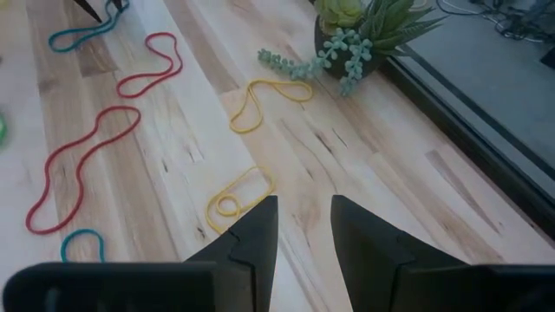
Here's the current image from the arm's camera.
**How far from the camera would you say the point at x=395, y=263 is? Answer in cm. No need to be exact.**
about 6cm

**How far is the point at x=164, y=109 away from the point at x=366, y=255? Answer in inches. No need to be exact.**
about 12in

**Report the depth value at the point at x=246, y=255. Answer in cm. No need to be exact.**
about 6cm

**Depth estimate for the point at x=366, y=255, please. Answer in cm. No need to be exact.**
about 7cm

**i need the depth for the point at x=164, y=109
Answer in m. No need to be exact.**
about 0.31m

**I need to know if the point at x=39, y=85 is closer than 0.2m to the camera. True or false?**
false

